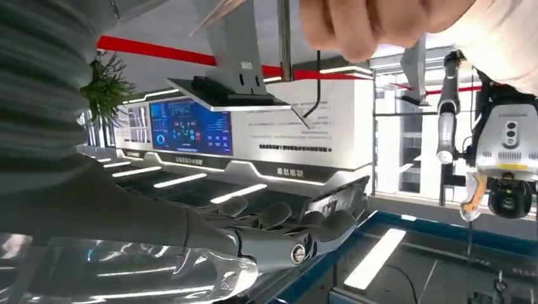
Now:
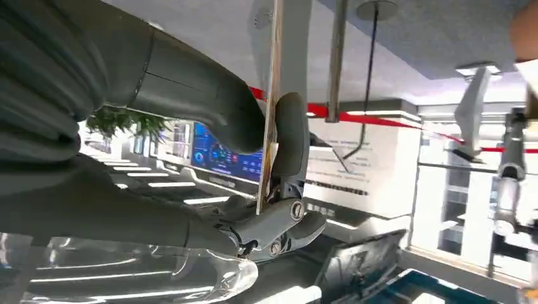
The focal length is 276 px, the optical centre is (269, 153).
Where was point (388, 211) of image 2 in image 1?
[352, 163]
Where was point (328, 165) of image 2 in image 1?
[292, 128]
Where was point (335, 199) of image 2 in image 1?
[302, 159]
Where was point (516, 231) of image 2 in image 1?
[455, 158]
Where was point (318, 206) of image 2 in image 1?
[287, 169]
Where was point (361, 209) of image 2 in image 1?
[328, 165]
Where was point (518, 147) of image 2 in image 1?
[453, 84]
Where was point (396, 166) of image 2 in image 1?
[354, 120]
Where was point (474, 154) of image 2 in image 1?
[421, 98]
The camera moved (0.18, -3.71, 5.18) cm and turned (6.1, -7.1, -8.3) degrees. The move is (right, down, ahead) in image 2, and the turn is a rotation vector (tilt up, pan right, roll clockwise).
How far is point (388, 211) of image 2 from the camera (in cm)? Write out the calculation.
Same point in image 1: (352, 163)
Lens distortion: small
Corrected for the turn = (352, 163) rotated by (-6.1, 7.1, 8.3) degrees = (387, 209)
Shift in y = 209 − 211 = -2 px, too small to triangulate
Depth ≈ 472.9 cm
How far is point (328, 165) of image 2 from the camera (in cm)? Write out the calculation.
Same point in image 1: (292, 128)
Lens distortion: small
Corrected for the turn = (292, 128) rotated by (-6.1, 7.1, 8.3) degrees = (328, 163)
Shift in y = 163 − 165 = -2 px, too small to triangulate
Depth ≈ 560.2 cm
